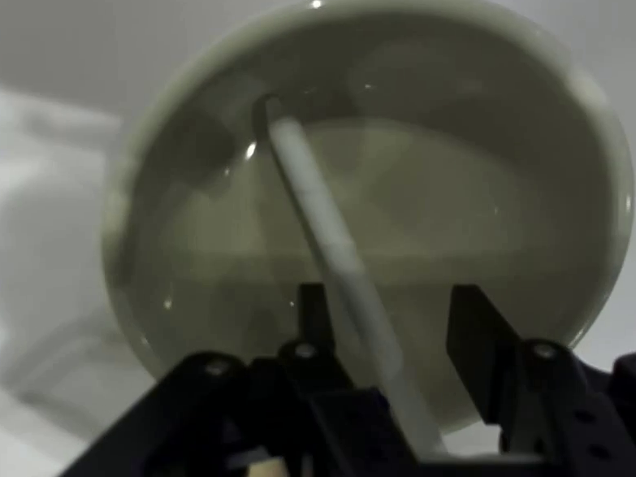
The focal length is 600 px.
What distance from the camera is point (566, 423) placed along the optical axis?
0.317 feet

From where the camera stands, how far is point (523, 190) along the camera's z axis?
186 millimetres

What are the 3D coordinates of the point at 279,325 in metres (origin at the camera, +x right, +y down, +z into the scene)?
(-0.014, 0.032, 0.215)

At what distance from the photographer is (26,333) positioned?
0.232 metres

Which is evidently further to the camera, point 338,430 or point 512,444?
point 512,444

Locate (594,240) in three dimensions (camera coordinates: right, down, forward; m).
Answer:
(0.072, 0.001, 0.162)

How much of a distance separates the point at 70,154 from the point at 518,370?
156 millimetres

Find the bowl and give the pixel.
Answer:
(452, 198)

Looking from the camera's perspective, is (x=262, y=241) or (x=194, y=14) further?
(x=262, y=241)

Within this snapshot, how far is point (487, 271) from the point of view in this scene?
0.668 ft

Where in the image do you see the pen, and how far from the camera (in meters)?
[344, 261], 0.182 meters

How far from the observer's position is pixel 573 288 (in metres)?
0.171

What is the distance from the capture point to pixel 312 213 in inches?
7.33

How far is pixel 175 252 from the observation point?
19.9cm

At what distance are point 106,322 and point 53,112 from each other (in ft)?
0.281

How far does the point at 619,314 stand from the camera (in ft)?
0.843

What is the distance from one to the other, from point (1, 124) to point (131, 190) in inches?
2.67

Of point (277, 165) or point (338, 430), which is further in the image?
point (277, 165)

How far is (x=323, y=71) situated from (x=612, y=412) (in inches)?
4.65
